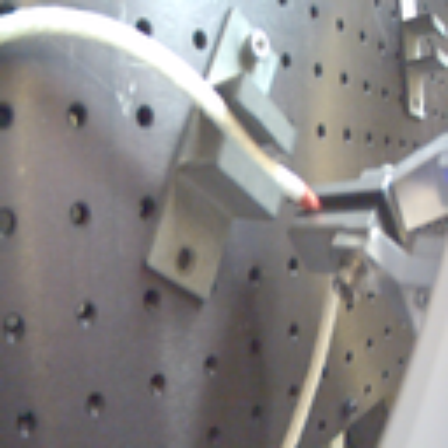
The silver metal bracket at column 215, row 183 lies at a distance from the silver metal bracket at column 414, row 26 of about 8.6 inches.
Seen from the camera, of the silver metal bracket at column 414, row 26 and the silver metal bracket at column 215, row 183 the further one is the silver metal bracket at column 414, row 26.
